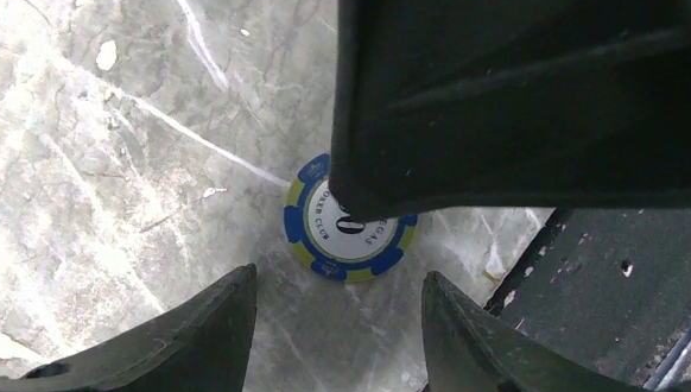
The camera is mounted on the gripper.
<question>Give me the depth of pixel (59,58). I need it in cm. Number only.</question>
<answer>14.3</answer>
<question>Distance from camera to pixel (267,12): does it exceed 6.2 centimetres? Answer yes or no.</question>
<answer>Yes</answer>
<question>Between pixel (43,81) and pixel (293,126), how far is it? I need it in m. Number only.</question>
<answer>0.069</answer>
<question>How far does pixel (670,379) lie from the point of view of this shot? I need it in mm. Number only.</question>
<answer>165</answer>
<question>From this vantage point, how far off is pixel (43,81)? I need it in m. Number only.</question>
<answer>0.143</answer>
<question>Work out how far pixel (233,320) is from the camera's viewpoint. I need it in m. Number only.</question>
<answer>0.112</answer>
